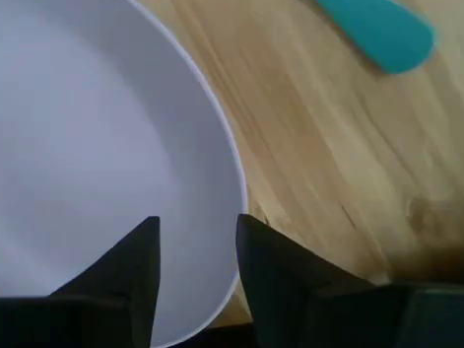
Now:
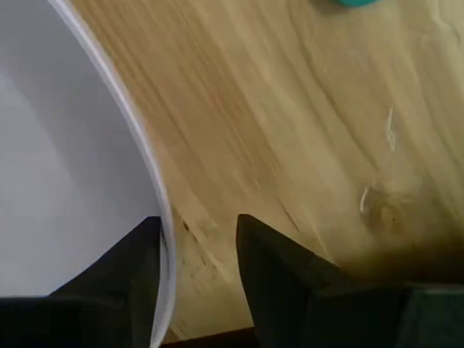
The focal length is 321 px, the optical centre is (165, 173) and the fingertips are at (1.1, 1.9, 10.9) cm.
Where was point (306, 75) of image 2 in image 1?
[362, 115]
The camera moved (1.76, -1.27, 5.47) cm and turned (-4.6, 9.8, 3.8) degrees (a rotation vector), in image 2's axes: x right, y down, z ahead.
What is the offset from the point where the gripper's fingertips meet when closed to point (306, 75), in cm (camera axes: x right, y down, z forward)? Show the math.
Same point in image 1: (362, 115)
Lens distortion: small, but there's too little parallax to triangulate reliably
Depth by eye ≈ 9.3 cm
Right of the camera = (x − centre x) × depth / focal length = (306 − 165) × 9.3 / 321 = 4.1 cm
Down from the camera = (y − centre y) × depth / focal length = (75 − 173) × 9.3 / 321 = -2.8 cm
From the fingertips = (right, down, depth) − fingertips = (4.1, -2.8, 9.3) − (1.1, 1.9, 10.9) = (3.0, -4.7, -1.6) cm
Is that point where the fingertips would close? no
